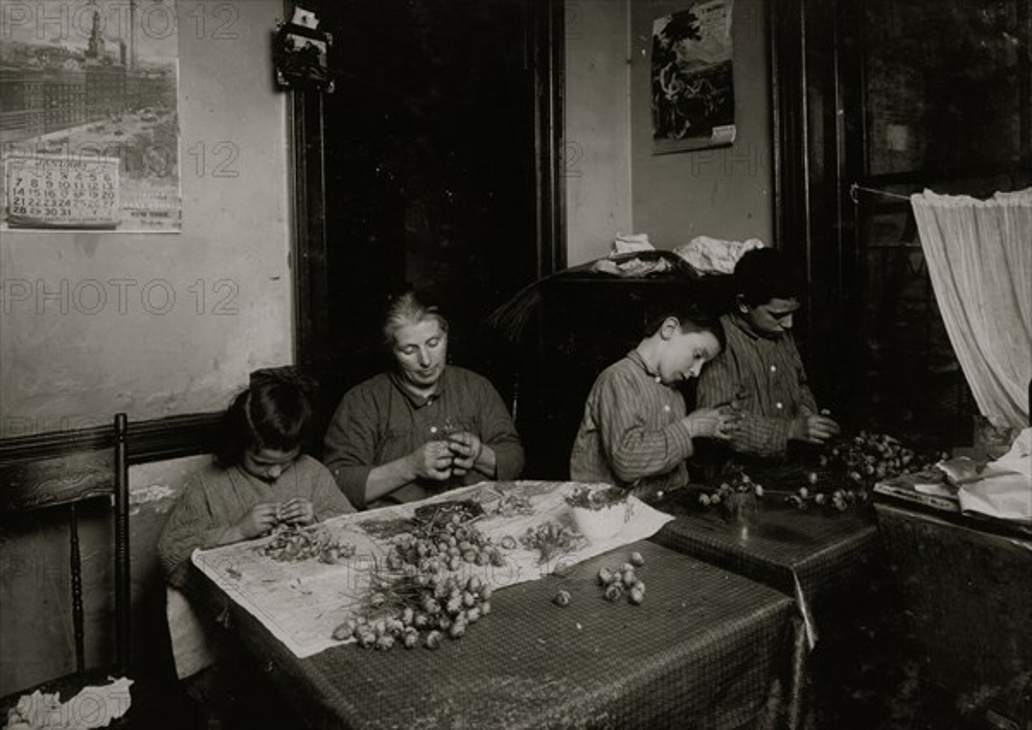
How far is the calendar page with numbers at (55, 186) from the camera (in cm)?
271.3
